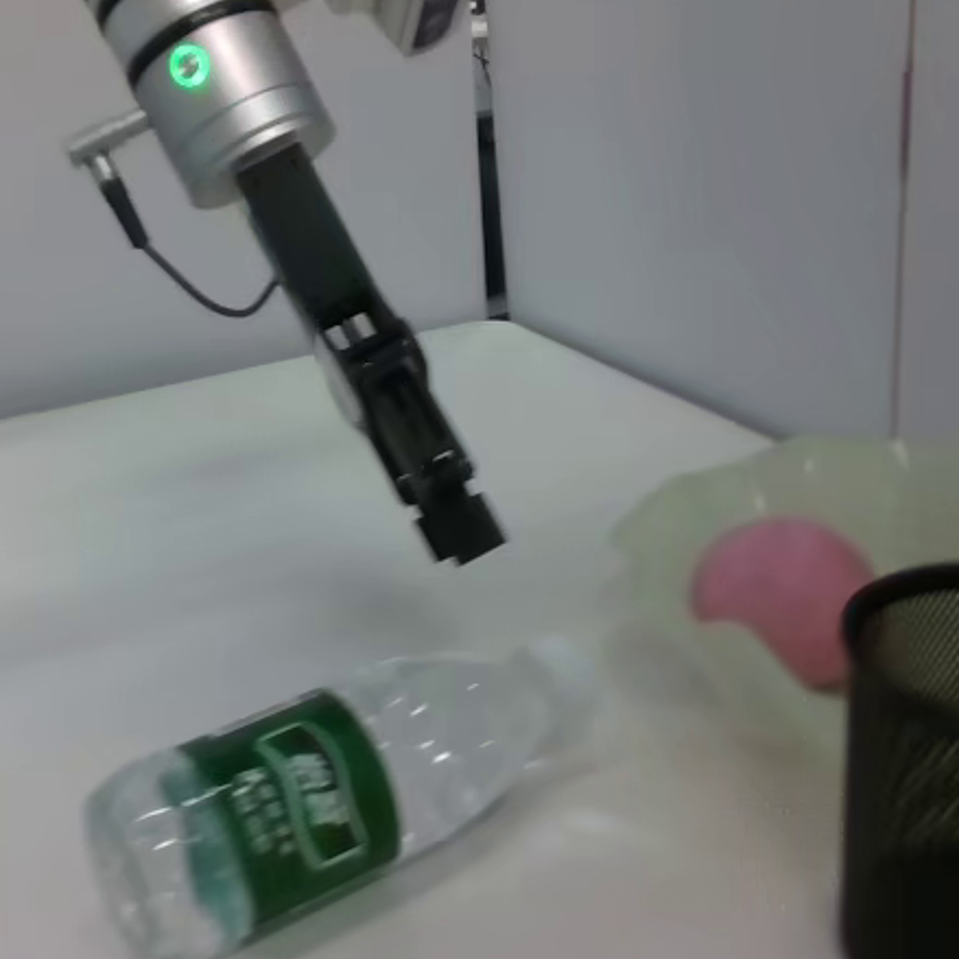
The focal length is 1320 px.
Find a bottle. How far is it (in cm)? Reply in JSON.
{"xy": [230, 833], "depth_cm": 37.8}
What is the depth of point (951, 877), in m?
0.32
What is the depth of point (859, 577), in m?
0.48
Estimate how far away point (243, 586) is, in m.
0.63
